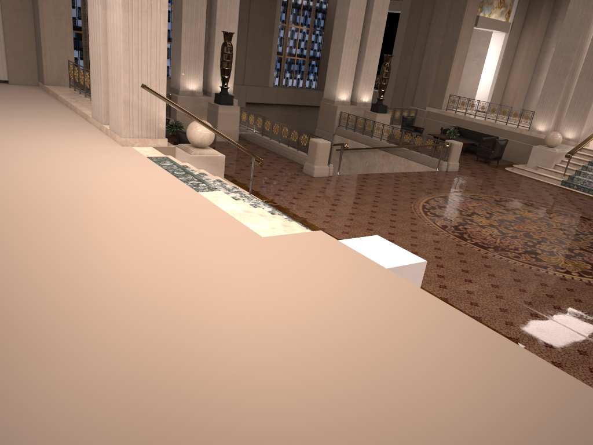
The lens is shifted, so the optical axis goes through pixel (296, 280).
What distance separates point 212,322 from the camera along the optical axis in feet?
11.8

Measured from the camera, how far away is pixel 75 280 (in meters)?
3.90

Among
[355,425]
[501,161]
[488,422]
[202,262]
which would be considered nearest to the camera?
[355,425]

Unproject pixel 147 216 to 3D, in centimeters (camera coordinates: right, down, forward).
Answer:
(-156, -67, 535)

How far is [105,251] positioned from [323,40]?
23.8m

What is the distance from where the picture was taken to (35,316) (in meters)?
3.39

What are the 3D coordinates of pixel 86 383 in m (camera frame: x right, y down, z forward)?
(-1.17, 0.57, 2.84)

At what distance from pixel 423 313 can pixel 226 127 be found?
1144 cm

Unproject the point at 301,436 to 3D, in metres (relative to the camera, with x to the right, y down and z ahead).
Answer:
(0.03, 0.82, 2.69)

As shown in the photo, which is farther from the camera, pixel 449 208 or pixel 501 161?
pixel 501 161

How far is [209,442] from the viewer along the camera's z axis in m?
2.56

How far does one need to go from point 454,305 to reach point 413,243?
86.5 inches

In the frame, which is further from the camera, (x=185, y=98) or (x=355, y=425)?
(x=185, y=98)

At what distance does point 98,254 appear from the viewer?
14.4 feet

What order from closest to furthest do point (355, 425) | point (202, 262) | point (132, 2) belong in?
point (355, 425), point (202, 262), point (132, 2)

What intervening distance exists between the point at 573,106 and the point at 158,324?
1673 cm

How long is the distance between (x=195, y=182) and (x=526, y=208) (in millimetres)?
8531

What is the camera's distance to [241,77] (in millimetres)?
22764

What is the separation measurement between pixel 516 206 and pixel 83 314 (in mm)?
10981

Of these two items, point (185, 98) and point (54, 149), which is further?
point (185, 98)

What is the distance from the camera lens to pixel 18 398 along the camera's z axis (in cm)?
267

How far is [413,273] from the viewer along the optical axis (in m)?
5.64

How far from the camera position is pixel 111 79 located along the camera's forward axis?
8.04 m
